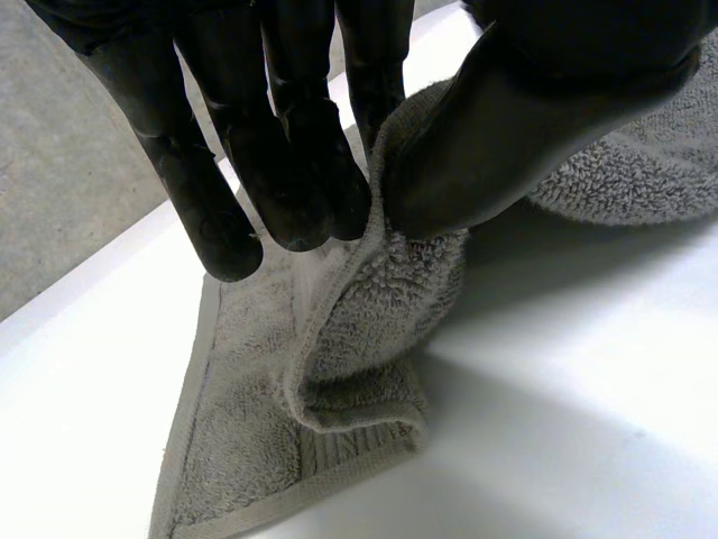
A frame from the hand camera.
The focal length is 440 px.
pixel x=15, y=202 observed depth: 0.551 meters
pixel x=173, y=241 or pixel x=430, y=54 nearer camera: Pixel x=173, y=241
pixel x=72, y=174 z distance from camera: 0.585 meters
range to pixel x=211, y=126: 0.691 meters
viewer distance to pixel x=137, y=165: 0.634 meters
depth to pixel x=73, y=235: 0.596 meters
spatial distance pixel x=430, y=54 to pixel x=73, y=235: 0.574 meters
